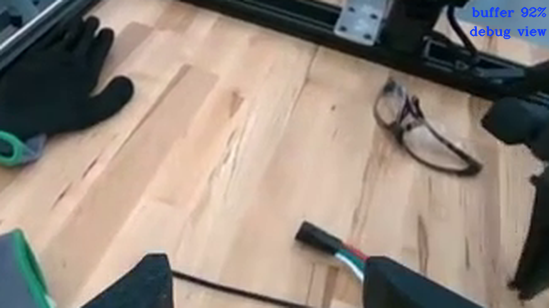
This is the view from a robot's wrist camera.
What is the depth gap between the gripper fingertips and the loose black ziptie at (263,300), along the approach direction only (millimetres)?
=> ~262 millimetres
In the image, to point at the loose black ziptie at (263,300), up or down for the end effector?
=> down
